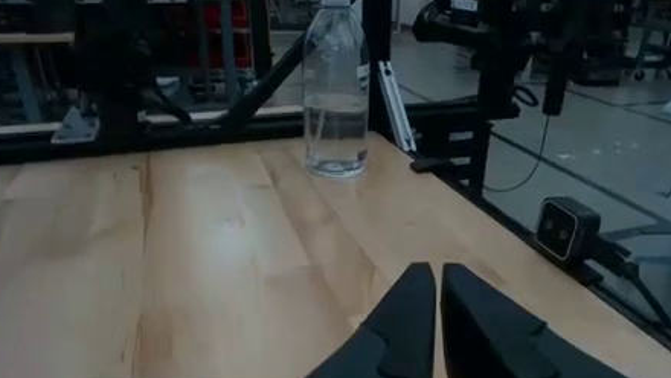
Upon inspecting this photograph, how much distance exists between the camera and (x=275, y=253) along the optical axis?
454mm

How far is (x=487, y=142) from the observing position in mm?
856

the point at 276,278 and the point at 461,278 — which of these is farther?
the point at 276,278

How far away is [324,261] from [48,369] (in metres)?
0.210

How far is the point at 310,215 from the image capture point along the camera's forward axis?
1.706 ft

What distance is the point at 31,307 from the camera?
39.3cm

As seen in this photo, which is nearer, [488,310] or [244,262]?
[488,310]

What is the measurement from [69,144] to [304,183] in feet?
1.049

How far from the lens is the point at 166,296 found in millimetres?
399

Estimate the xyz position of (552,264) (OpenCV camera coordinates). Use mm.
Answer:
(196, 68, 424)

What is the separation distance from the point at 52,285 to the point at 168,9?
29.5 cm

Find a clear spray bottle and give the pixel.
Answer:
[334,76]

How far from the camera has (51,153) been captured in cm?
67.5

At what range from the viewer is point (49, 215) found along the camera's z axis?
0.530m

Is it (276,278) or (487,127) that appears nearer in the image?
(276,278)

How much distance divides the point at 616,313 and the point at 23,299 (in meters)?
0.456

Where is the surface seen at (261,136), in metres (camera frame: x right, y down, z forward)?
(-0.106, -0.077, 0.747)

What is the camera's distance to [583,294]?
380mm
